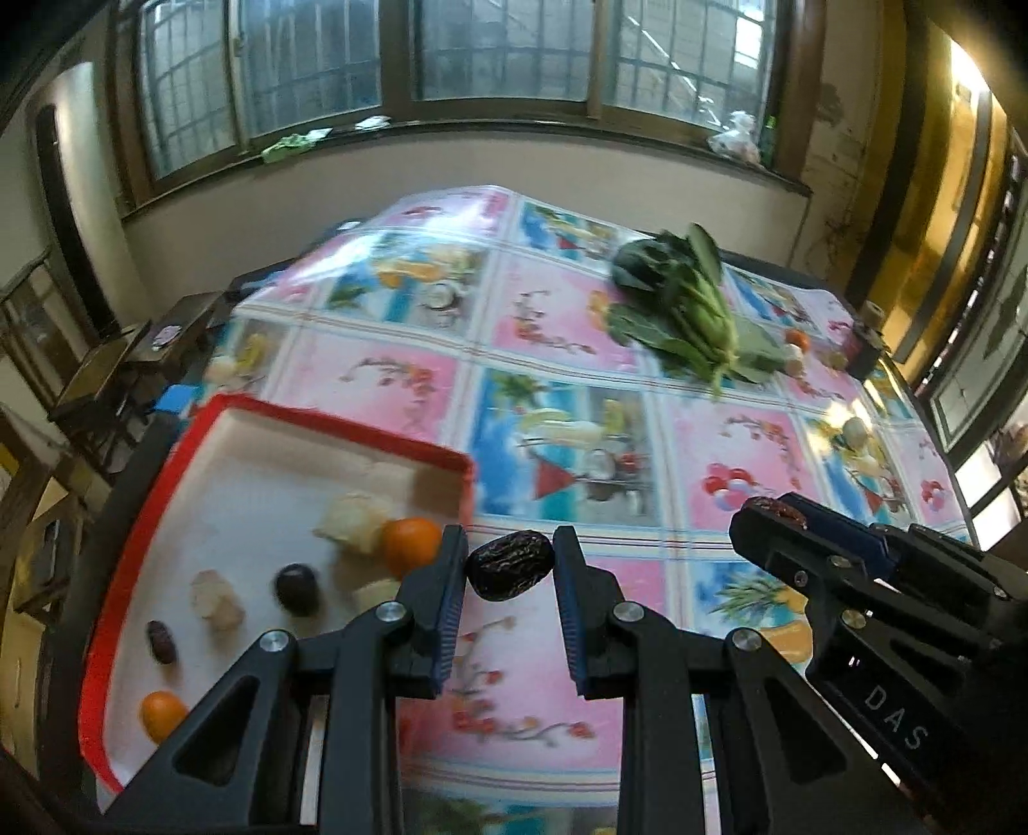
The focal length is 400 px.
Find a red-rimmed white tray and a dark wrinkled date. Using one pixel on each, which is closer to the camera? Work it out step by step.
Red-rimmed white tray: at (241, 494), depth ≈ 20.2 cm
Dark wrinkled date: at (501, 569), depth ≈ 10.6 cm
Comparison: 10.6 < 20.2
Closer to the camera: dark wrinkled date
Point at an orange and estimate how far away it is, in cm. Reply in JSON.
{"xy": [408, 543], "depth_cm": 17.1}
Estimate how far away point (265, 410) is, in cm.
21.5
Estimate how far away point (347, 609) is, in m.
0.173
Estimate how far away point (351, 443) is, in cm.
22.4
